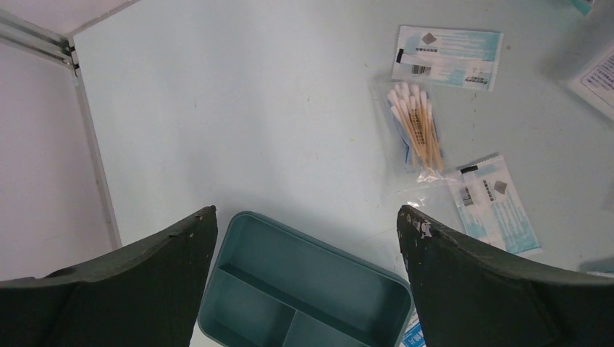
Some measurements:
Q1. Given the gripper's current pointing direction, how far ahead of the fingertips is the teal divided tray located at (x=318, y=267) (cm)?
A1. 6.5

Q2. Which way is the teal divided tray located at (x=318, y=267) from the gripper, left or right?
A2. right

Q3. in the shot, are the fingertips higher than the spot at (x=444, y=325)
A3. yes

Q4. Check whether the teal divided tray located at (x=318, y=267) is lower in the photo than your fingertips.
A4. yes

